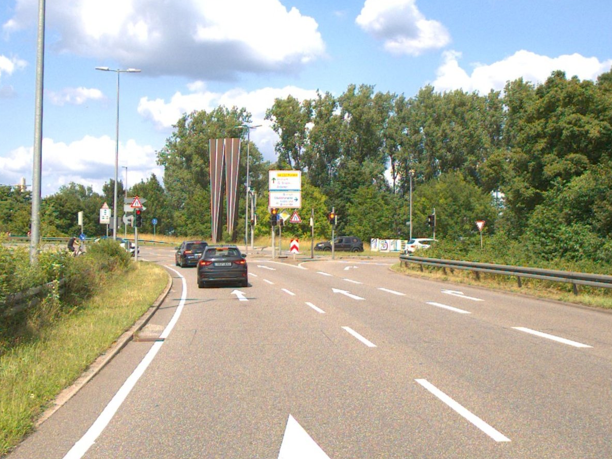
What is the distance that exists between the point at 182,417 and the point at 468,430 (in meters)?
2.46

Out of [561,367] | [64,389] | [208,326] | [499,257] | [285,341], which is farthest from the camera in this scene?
[499,257]

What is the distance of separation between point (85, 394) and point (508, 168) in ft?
140

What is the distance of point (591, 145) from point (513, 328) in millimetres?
35511

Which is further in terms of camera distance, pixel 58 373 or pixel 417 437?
pixel 58 373

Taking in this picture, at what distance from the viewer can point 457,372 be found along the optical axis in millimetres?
9949

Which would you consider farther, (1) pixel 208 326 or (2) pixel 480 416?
(1) pixel 208 326

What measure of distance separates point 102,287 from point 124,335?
9241 mm

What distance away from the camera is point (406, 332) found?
14.7 meters

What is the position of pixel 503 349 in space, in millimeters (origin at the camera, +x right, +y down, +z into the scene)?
(2876, 1671, 12267)

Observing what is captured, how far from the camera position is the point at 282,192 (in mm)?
57861

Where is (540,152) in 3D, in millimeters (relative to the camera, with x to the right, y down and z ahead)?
(12766, -3998, 46169)

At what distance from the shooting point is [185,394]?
27.7 feet

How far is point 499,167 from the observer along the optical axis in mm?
48061

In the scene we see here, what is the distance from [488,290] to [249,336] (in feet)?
49.6

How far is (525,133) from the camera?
159ft

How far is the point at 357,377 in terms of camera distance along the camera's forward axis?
9612 millimetres

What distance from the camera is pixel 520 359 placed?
440 inches

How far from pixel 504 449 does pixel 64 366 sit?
519cm

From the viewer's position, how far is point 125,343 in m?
12.3

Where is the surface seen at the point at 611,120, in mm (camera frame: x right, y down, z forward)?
(15851, -5384, 44200)

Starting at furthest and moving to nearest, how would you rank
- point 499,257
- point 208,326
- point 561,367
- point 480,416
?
point 499,257, point 208,326, point 561,367, point 480,416

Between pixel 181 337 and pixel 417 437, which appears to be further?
pixel 181 337
